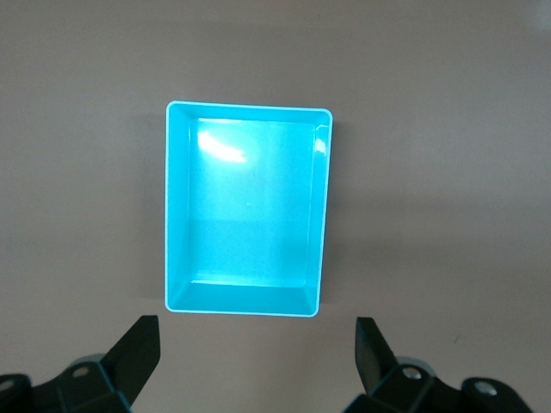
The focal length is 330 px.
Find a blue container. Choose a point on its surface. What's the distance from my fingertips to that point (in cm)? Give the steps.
Where the fingertips would meet: pixel (257, 336), depth ≈ 16.4 cm
Blue container: pixel (247, 167), depth ≈ 59.5 cm
Forward = object depth − fingertip depth = 59.5 − 16.4 = 43.1 cm
Right of the fingertips ≈ -4.4 cm
Down from the fingertips ≈ -13.9 cm
Straight-line distance = √(forward² + right² + down²) = √(43.1² + (-4.4)² + (-13.9)²) = 45.5 cm
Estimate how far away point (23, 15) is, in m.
0.547
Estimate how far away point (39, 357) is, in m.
0.631
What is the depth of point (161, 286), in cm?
61.9
